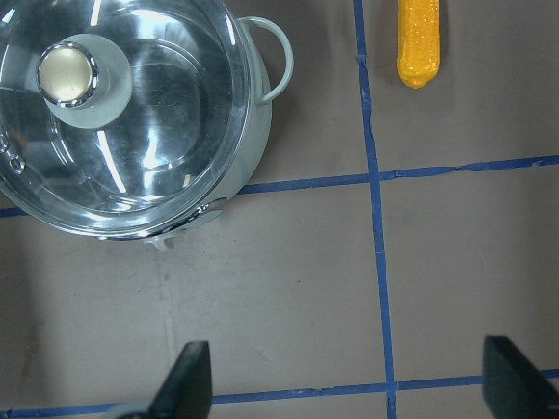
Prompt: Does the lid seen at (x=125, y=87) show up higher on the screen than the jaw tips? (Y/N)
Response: Y

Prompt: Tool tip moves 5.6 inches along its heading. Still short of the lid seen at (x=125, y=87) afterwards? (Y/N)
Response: Y

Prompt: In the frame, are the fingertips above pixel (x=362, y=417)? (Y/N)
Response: Y

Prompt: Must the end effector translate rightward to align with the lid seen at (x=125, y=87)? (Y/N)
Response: N

